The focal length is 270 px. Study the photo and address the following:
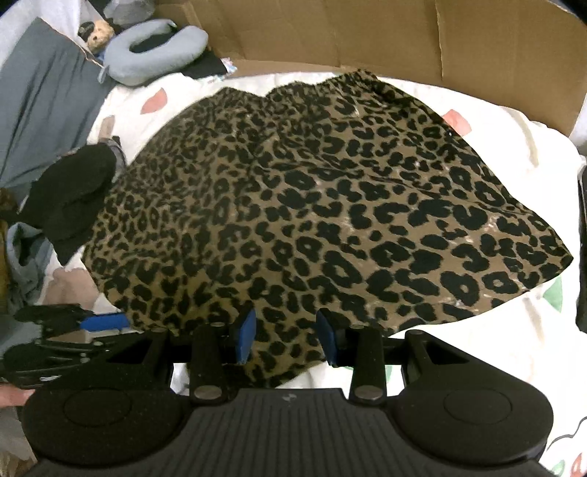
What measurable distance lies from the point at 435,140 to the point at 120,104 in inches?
26.38

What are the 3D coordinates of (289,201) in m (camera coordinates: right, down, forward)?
(-0.002, -0.044, 0.254)

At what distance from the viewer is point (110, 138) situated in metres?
0.479

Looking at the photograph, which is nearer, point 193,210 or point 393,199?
point 393,199

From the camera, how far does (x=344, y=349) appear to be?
90 mm

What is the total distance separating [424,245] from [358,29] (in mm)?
402

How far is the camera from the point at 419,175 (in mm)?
252

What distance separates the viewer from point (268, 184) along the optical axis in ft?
0.879

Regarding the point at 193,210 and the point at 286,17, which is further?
the point at 286,17

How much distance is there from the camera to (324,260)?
21.8 centimetres

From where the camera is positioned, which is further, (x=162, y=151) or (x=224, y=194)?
(x=162, y=151)

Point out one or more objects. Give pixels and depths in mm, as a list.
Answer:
- grey neck pillow [158, 51]: 452 mm
- cardboard wall [403, 33]: 299 mm
- skirt [330, 205]: 240 mm
- black garment [69, 198]: 349 mm

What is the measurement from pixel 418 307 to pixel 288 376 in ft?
0.372

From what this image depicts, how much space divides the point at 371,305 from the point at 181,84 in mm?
559

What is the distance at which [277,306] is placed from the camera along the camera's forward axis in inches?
8.81

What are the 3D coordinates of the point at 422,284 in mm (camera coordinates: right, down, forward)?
(95, 26, 182)

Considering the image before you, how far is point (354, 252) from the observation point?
212mm

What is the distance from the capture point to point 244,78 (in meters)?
0.468
